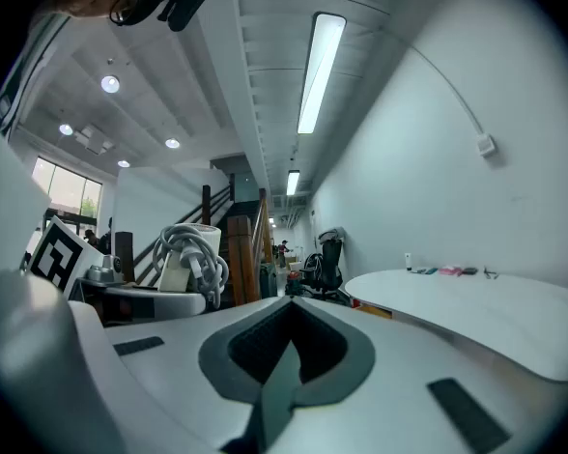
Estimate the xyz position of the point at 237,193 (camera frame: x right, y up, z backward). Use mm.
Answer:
(-1550, 1093, -4640)

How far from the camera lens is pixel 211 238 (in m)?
0.181

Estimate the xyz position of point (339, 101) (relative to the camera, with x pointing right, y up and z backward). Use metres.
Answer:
(0.607, 1.400, -1.255)

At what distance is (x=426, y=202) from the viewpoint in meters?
0.662

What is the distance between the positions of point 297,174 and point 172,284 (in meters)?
2.364

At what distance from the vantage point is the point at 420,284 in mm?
504

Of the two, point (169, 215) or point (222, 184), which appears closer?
point (169, 215)

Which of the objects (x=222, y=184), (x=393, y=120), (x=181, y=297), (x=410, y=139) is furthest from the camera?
(x=222, y=184)

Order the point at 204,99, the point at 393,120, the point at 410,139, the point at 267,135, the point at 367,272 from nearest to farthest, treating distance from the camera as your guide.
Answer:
the point at 410,139 → the point at 393,120 → the point at 367,272 → the point at 267,135 → the point at 204,99

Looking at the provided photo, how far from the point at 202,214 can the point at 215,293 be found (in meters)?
3.071

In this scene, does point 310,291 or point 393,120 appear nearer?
point 393,120

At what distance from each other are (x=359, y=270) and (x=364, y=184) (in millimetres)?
1003

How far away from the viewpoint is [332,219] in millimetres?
2286

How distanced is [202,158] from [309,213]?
13.231ft

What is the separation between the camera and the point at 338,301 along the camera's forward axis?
1917 mm

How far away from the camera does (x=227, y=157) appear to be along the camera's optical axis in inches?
183.58

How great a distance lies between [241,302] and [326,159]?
91.46 inches

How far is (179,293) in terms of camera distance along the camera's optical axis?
12.6cm

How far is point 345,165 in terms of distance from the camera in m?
1.657

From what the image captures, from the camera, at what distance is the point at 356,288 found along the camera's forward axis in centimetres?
68.8

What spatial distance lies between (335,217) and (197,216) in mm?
2497

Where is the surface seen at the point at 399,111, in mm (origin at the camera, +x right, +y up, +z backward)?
(805, 814, -681)
